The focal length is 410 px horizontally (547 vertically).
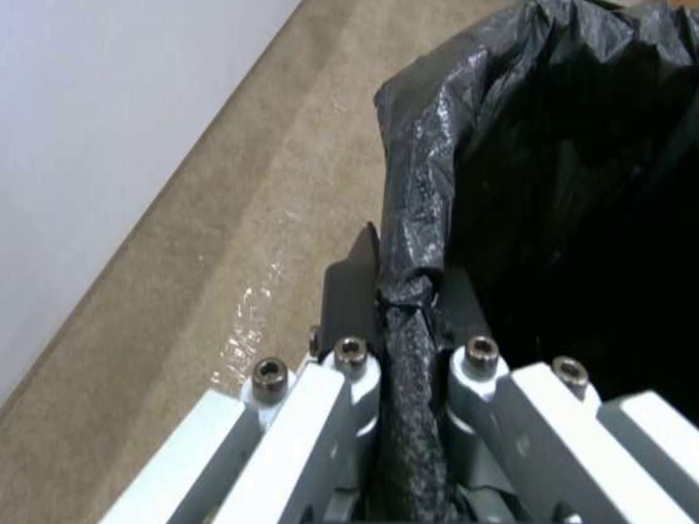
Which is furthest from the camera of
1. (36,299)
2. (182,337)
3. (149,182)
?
(149,182)

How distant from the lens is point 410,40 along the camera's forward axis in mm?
1153

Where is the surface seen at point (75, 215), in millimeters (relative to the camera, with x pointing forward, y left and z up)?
(537, 363, 46)

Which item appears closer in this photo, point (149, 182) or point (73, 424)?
point (73, 424)

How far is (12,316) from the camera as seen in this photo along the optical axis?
477 millimetres

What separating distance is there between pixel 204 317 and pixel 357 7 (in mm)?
916

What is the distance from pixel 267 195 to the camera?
0.767 meters

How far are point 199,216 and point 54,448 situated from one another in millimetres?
335

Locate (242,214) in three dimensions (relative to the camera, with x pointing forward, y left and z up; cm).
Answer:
(73.4, 19.2, 6.5)

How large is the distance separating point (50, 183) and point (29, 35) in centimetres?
12.8

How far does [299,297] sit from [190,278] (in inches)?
6.92

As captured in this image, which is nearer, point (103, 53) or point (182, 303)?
point (103, 53)

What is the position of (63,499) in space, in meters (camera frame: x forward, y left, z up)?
(0.472, 0.333, -0.208)

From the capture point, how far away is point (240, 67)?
0.887 metres

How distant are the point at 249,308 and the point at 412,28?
86.9 centimetres

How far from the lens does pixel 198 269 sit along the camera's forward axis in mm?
660

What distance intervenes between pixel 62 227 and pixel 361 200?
19.02 inches

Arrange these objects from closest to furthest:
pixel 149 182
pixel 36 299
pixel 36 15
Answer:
pixel 36 15 → pixel 36 299 → pixel 149 182

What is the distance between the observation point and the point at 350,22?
115.7 centimetres

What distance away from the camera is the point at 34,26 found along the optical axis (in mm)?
427

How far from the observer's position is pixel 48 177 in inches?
19.01

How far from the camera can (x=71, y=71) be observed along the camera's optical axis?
0.482m

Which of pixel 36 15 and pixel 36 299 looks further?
pixel 36 299
